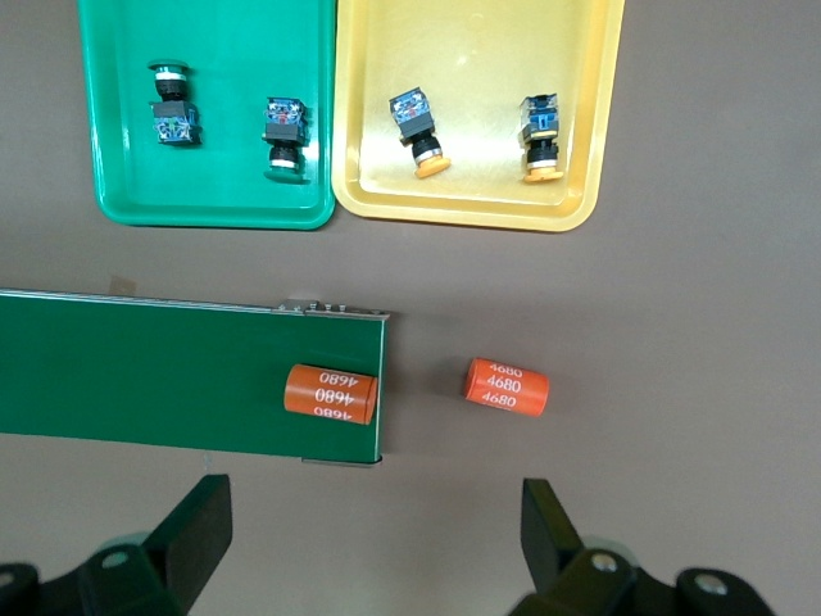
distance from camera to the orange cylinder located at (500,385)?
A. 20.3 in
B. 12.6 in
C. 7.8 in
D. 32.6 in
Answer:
A.
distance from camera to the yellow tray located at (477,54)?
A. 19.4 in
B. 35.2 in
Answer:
A.
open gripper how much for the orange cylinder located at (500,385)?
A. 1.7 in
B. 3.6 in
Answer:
A.
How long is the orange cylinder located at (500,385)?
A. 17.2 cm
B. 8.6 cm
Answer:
B.
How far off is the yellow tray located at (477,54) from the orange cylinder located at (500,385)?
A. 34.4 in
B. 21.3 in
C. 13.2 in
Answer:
C.
